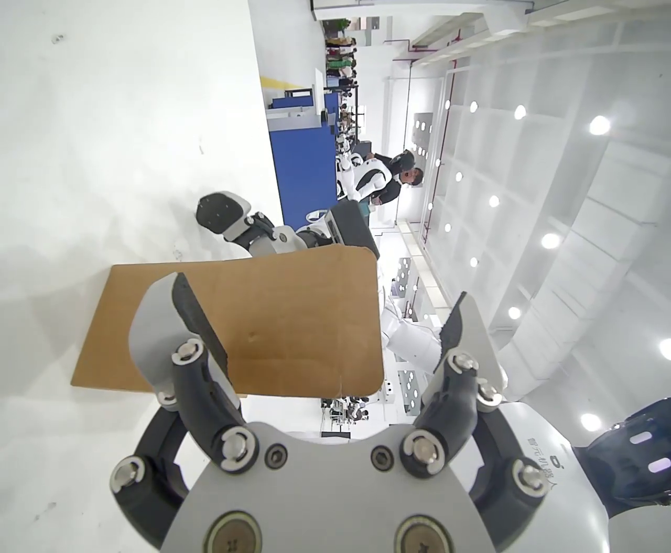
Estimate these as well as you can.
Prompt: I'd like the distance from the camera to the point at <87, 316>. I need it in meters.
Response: Around 0.15m.

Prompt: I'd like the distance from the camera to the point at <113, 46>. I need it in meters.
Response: Around 0.16m.

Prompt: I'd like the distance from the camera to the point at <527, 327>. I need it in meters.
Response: Around 5.07m.

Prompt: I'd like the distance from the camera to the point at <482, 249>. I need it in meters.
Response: Around 6.02m.

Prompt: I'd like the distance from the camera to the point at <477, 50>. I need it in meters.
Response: Around 5.43m.

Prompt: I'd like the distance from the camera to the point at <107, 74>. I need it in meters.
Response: Around 0.16m.

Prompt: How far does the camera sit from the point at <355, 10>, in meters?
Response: Around 4.67m.

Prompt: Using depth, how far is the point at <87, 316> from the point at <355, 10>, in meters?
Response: Around 7.15m.

